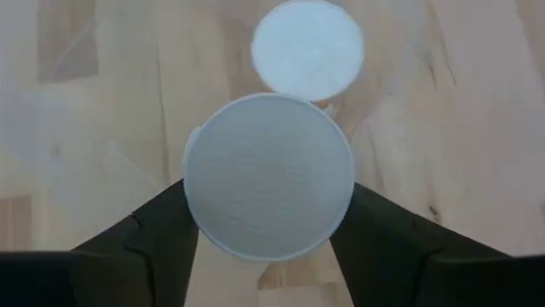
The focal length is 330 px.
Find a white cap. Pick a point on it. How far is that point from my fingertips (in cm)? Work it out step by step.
Where the fingertips would meet: pixel (262, 185), depth ≈ 10.9 cm
White cap: pixel (268, 161), depth ≈ 8.6 cm
Forward = object depth − fingertip depth = 8.6 − 10.9 = -2.3 cm
Right of the fingertips ≈ -0.1 cm
Down from the fingertips ≈ -1.0 cm
Total distance = √(forward² + right² + down²) = √((-2.3)² + (-0.1)² + (-1.0)²) = 2.5 cm
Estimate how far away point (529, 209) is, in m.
0.172
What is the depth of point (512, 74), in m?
0.186
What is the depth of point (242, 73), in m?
0.209
